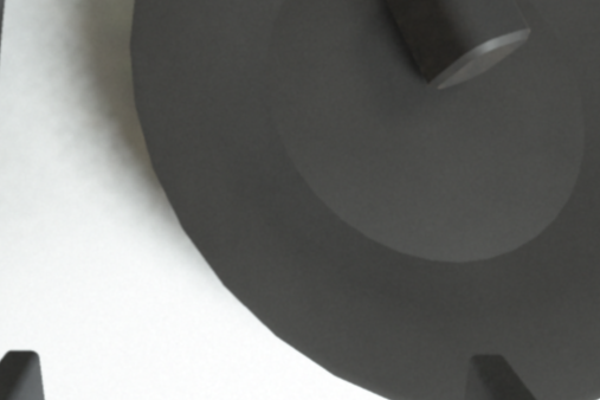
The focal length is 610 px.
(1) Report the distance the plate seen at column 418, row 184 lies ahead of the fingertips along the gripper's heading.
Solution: 10.0 cm ahead.
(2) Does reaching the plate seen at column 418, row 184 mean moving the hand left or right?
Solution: I'd say right.
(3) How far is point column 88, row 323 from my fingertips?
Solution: About 7.6 cm straight-line.
